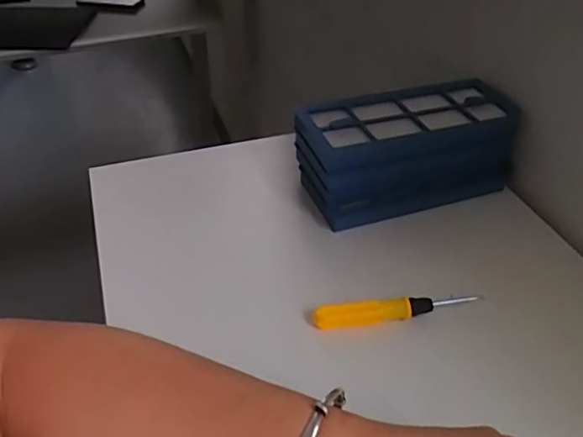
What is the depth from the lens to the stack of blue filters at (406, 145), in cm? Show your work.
Edge pixels: (299, 171), (518, 126)
Physical size across the line of sight ≈ 21.5 cm
Size in pixels = sqrt((518 - 299)^2 + (171 - 126)^2) = 224 px
Focal length ≈ 510 px
Distance = focal length * physical size / size in pixels = 510 * 21.5 / 224 = 49.0 cm
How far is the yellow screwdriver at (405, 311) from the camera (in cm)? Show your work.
Edge pixels: (311, 317), (479, 299)
Physical size across the line of sight ≈ 12.8 cm
Size in pixels = sqrt((479 - 311)^2 + (317 - 299)^2) = 169 px
Distance = focal length * physical size / size in pixels = 510 * 12.8 / 169 = 38.6 cm
